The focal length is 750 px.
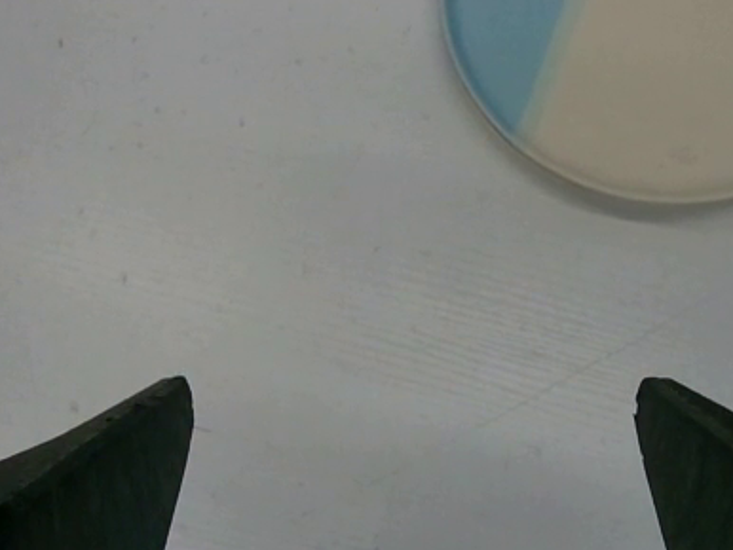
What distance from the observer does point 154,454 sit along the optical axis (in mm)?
132

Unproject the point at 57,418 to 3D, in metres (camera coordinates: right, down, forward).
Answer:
(-0.143, 0.067, 0.356)

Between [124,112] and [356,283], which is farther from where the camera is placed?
[124,112]

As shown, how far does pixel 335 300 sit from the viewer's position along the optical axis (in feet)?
1.141

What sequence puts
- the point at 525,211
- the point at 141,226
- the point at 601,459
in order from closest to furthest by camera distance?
the point at 601,459 → the point at 525,211 → the point at 141,226

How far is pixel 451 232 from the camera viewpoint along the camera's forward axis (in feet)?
1.135

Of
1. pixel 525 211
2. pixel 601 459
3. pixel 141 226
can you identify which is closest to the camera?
pixel 601 459

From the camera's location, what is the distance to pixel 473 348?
1.098ft

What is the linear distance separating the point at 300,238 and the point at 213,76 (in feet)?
0.313

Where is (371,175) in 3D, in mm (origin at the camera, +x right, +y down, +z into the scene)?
(3, -47, 356)

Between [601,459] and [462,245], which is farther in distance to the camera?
[462,245]

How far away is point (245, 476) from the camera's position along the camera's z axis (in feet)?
1.111

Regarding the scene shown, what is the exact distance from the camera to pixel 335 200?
35.7cm

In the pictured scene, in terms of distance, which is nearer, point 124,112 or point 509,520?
point 509,520

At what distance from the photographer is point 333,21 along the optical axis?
1.226ft

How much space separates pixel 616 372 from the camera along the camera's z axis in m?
0.324

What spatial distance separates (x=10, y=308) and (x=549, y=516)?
270mm

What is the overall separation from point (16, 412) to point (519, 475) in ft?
0.770

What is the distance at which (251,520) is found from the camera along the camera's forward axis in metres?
0.335

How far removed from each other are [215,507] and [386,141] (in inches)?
7.33

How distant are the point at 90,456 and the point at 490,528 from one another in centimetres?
24.6

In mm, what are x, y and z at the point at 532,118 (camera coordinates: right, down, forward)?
(77, -72, 342)

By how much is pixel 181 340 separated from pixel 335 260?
3.18 inches
